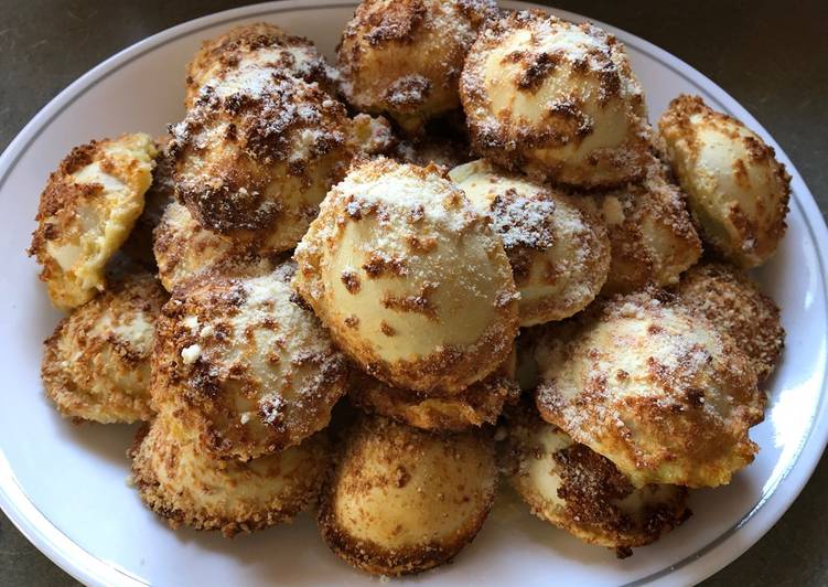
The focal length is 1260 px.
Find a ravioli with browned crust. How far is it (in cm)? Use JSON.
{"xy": [652, 391], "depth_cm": 31.1}
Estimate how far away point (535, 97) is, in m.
0.329
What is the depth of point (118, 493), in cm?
34.5
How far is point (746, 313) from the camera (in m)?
0.352
